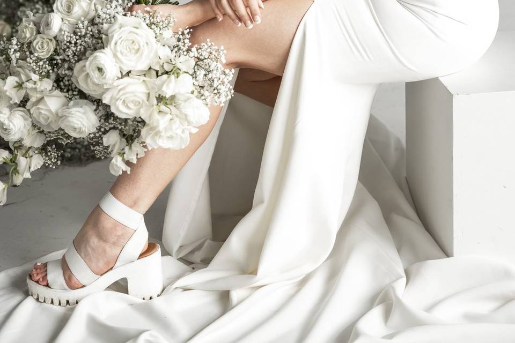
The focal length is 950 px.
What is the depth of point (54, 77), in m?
1.432
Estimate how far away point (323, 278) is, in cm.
160.1
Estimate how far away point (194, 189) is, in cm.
170.8
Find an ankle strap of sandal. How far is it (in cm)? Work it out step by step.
Pixel: (120, 211)
Endpoints: (102, 199), (139, 224)
Apparent size = √((139 - 102)² + (224 - 199)²) = 45 px
Physical size ≈ 7.2 cm
Distance from the camera = focal length × physical size / apparent size = 950 × 7.2 / 45 = 152.0 cm
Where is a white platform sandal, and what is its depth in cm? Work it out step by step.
Pixel: (123, 267)
Endpoints: (34, 297), (155, 244)
Apparent size = √((155 - 34)² + (297 - 244)²) = 132 px
Physical size ≈ 21.9 cm
Distance from the camera = focal length × physical size / apparent size = 950 × 21.9 / 132 = 157.6 cm
